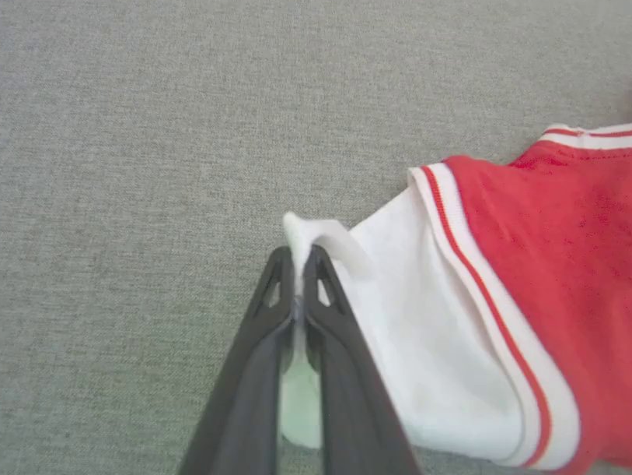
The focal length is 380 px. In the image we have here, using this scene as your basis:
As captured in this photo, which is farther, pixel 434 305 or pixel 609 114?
pixel 609 114

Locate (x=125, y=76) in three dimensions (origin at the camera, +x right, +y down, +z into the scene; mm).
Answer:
(-97, -82, 183)

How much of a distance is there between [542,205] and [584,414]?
0.079 meters

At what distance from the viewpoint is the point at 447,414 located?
11.5 cm

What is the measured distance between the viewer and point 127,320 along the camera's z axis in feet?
0.433

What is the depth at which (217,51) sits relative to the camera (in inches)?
7.82

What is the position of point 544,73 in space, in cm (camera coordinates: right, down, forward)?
(13.3, -9.6, 22.7)

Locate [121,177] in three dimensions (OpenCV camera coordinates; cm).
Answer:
(-8.4, -2.6, 15.6)

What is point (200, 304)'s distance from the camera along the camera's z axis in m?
0.138

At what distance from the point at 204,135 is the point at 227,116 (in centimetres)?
1.6

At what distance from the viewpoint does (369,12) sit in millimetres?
236

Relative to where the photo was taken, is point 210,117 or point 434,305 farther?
point 210,117

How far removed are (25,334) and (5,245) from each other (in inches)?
1.51

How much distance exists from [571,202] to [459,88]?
0.086m

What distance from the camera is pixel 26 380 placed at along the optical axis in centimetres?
11.9

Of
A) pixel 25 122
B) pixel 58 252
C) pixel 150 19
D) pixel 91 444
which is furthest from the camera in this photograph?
pixel 150 19

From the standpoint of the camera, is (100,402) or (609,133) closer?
(100,402)

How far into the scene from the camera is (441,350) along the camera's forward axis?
126 millimetres

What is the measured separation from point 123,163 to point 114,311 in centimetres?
6.7

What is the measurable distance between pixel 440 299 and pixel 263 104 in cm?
12.2

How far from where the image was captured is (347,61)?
0.208 m

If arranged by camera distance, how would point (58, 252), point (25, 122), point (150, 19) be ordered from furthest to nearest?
point (150, 19), point (25, 122), point (58, 252)

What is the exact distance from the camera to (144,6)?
0.697 feet
